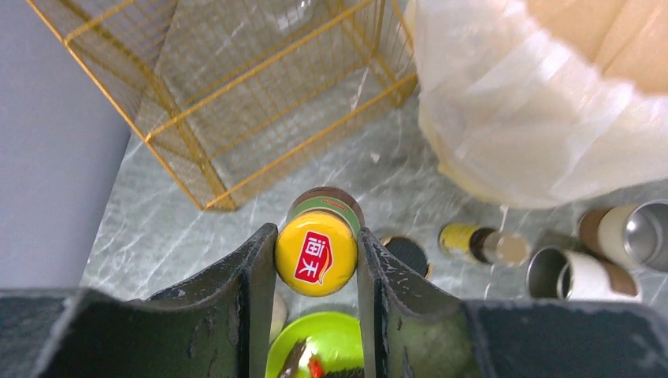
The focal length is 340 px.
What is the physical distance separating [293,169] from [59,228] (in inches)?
11.56

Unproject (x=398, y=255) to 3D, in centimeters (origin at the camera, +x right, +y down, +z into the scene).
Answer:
(5.0, 5.0, 26.3)

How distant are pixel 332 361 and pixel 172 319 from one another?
417 millimetres

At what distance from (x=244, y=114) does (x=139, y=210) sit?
187 millimetres

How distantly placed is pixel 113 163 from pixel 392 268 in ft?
1.63

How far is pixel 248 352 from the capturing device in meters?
0.09

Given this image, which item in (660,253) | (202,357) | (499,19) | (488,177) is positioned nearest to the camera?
(202,357)

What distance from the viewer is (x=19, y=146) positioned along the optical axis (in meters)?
0.34

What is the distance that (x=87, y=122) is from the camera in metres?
0.41

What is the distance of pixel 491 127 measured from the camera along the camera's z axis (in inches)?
10.41

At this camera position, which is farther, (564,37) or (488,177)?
(564,37)

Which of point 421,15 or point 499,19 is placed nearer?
point 499,19

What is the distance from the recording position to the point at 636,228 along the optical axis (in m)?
0.40

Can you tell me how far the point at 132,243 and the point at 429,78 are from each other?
411mm

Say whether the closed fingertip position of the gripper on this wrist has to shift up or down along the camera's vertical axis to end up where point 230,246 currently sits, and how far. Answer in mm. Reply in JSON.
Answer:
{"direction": "down", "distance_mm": 54}

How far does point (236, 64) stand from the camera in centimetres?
46.1

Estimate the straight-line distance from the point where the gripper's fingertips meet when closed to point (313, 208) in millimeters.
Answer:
14

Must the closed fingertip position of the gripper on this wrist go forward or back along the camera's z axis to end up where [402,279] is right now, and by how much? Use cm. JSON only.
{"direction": "back", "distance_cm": 6.2}

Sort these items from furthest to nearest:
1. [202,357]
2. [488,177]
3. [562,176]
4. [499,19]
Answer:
[488,177], [562,176], [499,19], [202,357]

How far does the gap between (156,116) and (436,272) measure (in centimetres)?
42.4

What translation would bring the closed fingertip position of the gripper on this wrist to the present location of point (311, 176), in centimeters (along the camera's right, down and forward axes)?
(-2.2, -3.6, 29.5)

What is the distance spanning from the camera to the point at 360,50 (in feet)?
1.51

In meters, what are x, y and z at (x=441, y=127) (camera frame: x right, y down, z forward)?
(0.102, -0.060, 0.318)

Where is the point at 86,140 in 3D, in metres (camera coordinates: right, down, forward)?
(-0.305, -0.063, 0.416)

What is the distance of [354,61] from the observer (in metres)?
0.46

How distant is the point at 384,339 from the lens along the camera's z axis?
0.232ft

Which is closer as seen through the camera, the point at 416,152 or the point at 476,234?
the point at 476,234
